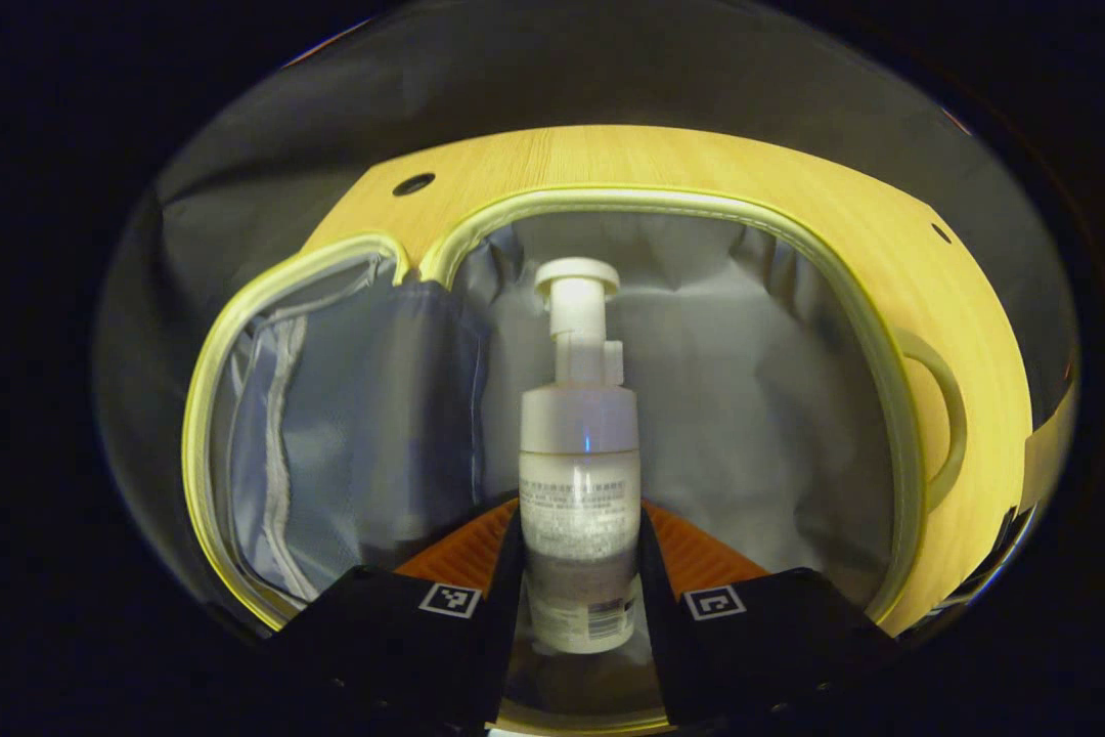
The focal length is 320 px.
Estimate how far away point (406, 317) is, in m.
0.130
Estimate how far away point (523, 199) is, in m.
0.153
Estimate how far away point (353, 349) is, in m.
0.165
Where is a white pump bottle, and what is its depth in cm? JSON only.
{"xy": [580, 492], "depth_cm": 9.8}
